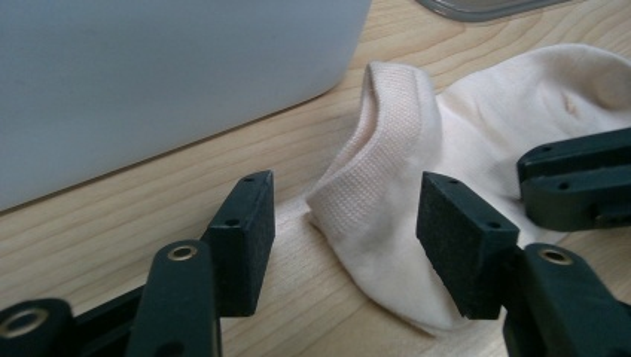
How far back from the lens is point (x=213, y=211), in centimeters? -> Close to 11.8 cm.
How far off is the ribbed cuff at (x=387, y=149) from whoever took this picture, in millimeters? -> Estimated at 97 mm.
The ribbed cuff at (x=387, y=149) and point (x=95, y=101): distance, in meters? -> Straight line: 0.084 m.
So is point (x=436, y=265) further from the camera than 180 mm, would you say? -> No
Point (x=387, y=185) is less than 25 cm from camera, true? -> Yes
